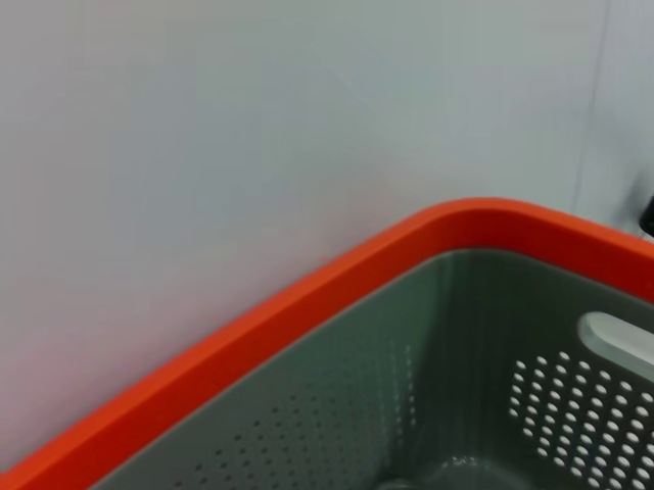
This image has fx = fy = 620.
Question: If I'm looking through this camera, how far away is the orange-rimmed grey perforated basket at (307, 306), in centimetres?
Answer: Roughly 26.1cm.

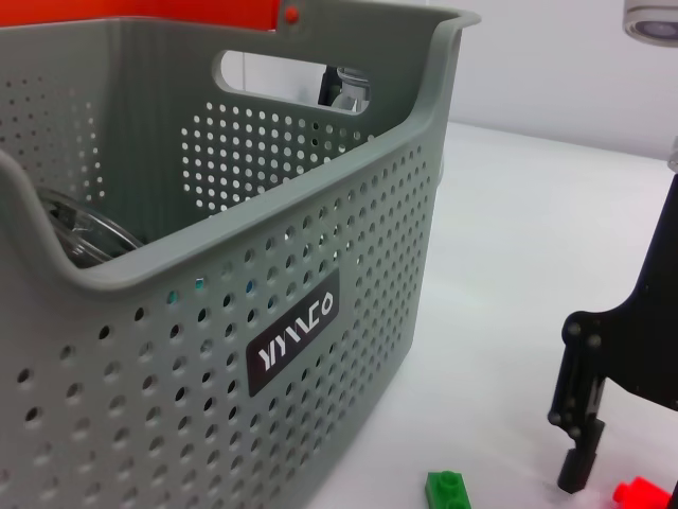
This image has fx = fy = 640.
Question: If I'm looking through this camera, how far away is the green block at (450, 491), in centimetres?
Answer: Roughly 28.8cm.

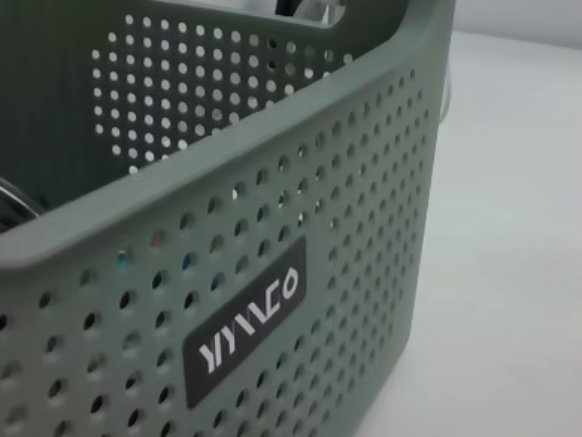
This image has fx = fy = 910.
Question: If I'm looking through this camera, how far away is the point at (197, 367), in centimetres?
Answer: Roughly 21.9cm.

